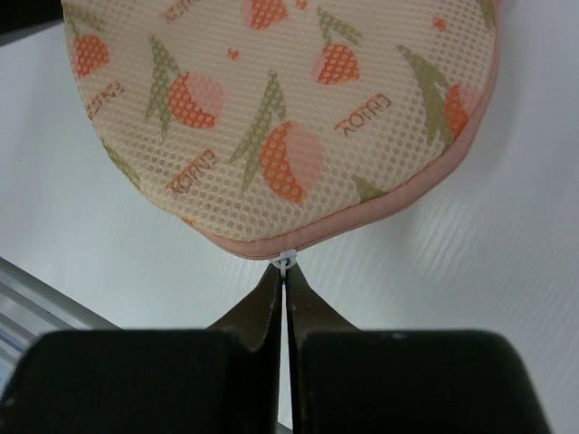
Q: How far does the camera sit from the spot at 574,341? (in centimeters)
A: ~18.6 centimeters
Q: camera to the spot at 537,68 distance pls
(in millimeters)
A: ~176 millimeters
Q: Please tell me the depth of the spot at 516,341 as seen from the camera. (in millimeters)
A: ~195 millimeters
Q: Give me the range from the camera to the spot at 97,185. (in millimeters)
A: ~272 millimeters
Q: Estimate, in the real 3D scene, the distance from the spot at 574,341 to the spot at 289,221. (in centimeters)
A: ~17.7 centimeters
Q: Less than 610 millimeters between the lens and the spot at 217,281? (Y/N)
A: Y
